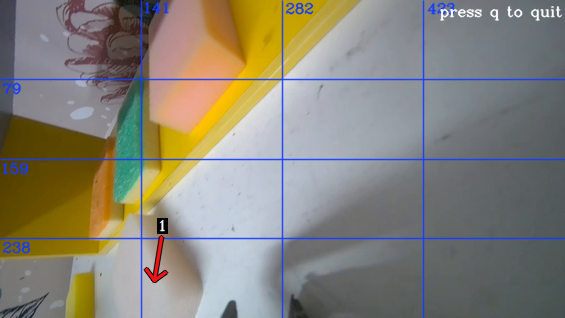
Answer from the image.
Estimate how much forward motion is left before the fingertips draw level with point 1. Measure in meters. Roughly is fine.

Looks like 0.05 m.

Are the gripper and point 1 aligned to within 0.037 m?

no

